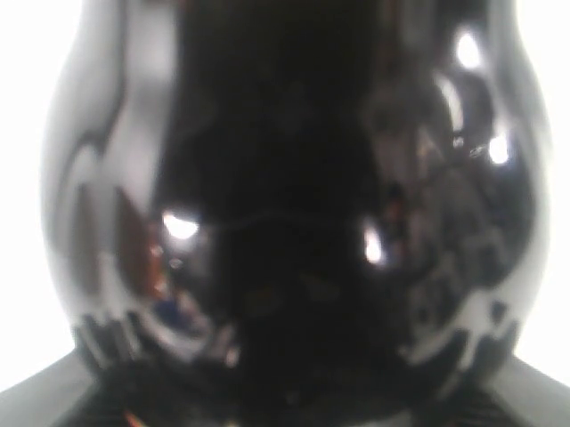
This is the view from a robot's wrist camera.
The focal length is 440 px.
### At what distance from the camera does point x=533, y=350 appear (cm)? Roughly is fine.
21 centimetres

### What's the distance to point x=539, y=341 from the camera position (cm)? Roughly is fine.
22 centimetres

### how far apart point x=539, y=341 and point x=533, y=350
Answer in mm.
7 millimetres

